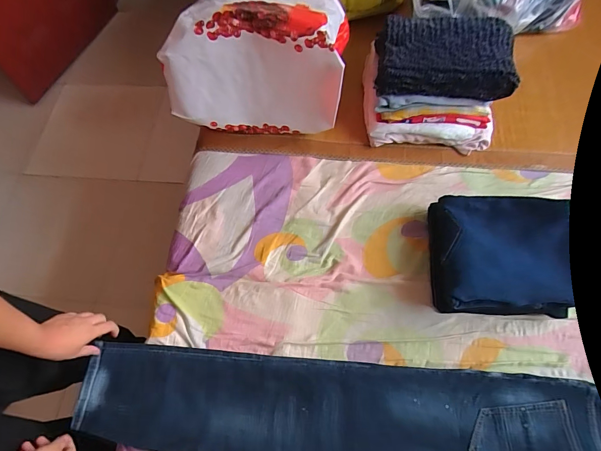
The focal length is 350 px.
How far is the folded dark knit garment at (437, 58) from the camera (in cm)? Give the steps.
Opposite edges: (376, 55), (513, 58)
Actual size: about 31.6 cm
Size in the image = sqrt((513 - 376)^2 + (58 - 55)^2) = 137 px
Distance from the camera = focal length * actual size / size in the image = 350 * 31.6 / 137 = 80.7 cm
